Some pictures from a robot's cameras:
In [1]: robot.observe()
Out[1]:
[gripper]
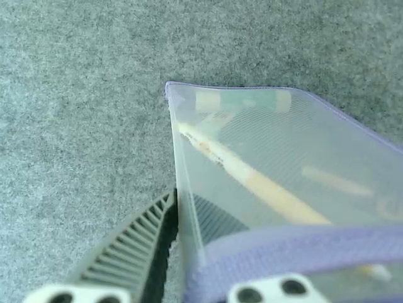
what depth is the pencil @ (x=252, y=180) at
About 19.5 cm
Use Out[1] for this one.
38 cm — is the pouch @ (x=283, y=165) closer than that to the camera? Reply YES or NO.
YES
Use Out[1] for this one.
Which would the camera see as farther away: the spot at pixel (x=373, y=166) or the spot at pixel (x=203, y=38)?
The spot at pixel (x=203, y=38)
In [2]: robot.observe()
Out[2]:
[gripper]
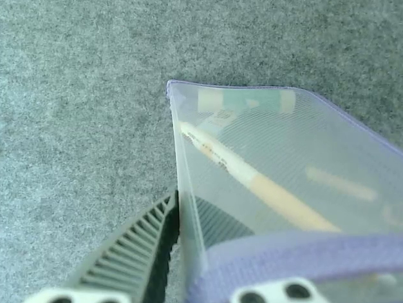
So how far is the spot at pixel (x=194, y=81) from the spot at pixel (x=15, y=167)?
About 17.8 cm
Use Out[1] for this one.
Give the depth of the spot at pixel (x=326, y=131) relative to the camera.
About 23.9 cm
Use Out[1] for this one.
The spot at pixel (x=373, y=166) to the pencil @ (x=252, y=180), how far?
About 10.5 cm
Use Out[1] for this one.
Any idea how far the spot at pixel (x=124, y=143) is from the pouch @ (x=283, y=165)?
About 14.3 cm
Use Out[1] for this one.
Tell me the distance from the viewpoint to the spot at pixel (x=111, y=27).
About 25.7 cm
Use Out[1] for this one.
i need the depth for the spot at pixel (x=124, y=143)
About 26.4 cm
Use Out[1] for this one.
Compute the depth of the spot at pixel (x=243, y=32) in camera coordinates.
About 26.3 cm
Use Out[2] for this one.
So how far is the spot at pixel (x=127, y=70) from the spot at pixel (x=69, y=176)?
About 10.9 cm
